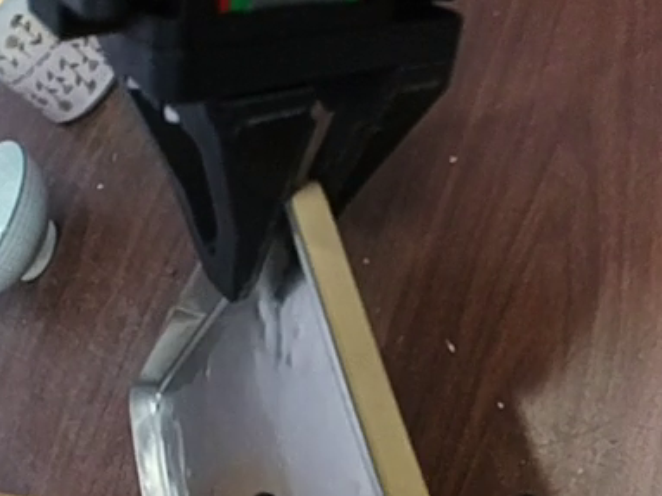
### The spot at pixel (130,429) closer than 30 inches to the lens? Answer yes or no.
Yes.

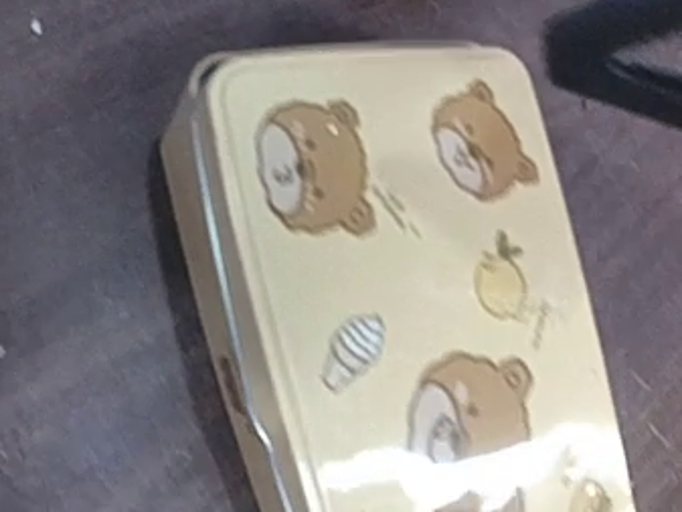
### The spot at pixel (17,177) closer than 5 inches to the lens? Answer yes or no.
No.

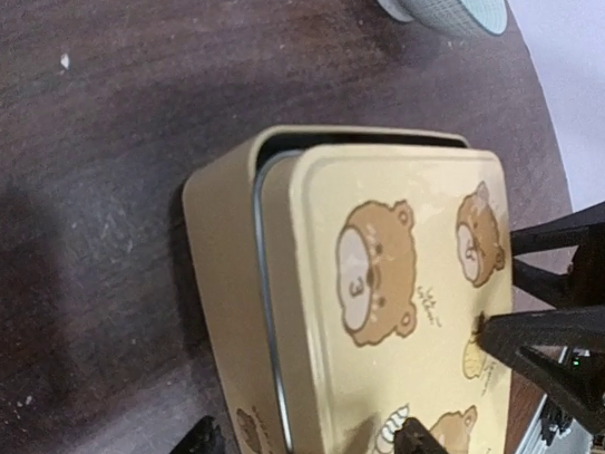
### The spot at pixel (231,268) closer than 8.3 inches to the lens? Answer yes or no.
Yes.

